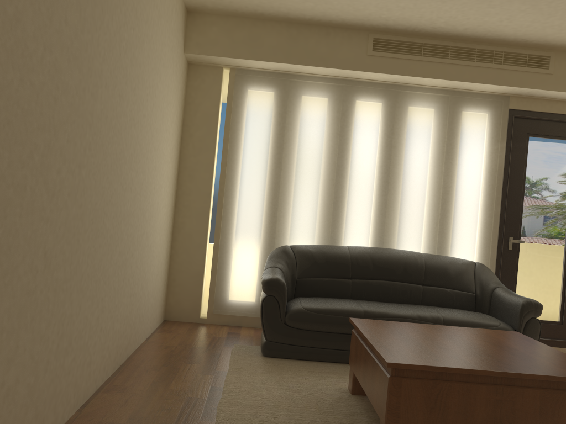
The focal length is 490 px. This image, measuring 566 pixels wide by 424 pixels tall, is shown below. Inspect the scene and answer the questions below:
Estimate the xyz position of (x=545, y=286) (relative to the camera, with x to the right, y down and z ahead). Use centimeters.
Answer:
(275, 78, 512)

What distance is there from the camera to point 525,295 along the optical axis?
5.11 metres

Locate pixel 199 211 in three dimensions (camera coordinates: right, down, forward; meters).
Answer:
(-0.84, -0.01, 4.94)

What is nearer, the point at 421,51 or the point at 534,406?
the point at 534,406

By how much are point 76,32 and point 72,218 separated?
844mm

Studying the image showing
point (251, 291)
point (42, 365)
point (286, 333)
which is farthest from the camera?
point (251, 291)

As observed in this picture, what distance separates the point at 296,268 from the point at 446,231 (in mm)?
1641

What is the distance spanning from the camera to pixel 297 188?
4.96m

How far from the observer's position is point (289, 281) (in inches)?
177

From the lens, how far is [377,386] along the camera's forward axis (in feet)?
8.43

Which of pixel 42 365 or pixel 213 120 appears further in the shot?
pixel 213 120

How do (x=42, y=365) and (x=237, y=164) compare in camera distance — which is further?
(x=237, y=164)

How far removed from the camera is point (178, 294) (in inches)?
194

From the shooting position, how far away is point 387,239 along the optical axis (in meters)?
4.99

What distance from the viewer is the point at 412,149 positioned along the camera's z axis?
5.01 metres

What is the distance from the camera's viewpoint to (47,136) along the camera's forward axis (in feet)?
6.50

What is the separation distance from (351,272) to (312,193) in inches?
36.4

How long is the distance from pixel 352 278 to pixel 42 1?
11.2 ft

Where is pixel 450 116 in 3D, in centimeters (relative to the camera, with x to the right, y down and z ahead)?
(171, -98, 502)

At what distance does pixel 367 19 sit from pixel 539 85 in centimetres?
184

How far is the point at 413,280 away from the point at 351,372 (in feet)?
5.06

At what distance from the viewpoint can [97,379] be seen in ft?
9.56

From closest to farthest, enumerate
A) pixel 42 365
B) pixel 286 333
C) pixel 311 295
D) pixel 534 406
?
pixel 42 365, pixel 534 406, pixel 286 333, pixel 311 295
